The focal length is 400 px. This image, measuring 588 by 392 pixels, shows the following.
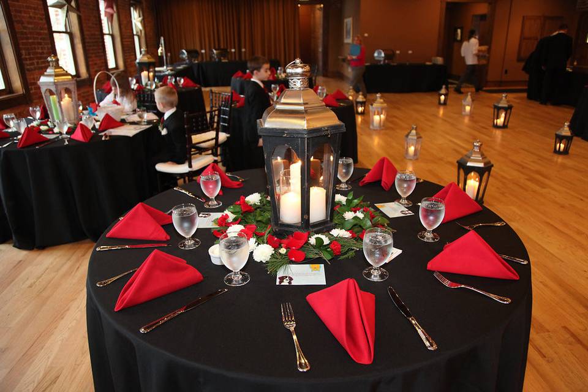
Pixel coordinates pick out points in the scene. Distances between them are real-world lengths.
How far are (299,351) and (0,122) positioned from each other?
361 centimetres

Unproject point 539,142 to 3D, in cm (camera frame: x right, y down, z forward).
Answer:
(359, -78, 589)

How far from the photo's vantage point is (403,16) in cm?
1185

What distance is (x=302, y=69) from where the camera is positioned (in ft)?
4.10

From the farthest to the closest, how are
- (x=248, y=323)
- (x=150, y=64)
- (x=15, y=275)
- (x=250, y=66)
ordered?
(x=150, y=64)
(x=250, y=66)
(x=15, y=275)
(x=248, y=323)

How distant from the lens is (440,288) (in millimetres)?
1196

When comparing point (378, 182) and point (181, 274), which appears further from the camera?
point (378, 182)

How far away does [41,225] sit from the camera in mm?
3000

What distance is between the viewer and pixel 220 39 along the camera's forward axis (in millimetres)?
14445

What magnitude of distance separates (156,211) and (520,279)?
1.30 m

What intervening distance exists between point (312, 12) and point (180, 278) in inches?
673

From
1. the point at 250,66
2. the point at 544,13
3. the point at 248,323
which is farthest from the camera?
the point at 544,13

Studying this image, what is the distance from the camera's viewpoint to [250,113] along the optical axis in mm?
4031

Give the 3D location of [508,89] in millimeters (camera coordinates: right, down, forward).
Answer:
(6029, -2985, 11328)

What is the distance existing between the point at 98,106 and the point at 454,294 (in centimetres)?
395

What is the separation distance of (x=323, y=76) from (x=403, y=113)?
7.55m

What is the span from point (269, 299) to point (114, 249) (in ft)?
2.07

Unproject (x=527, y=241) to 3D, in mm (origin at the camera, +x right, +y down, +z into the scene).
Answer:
(1763, 345, 3051)

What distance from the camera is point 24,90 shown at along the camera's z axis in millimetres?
5281

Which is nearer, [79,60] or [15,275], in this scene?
[15,275]

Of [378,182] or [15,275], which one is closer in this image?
[378,182]

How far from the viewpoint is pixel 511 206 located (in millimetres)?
3711

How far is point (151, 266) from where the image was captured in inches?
45.8
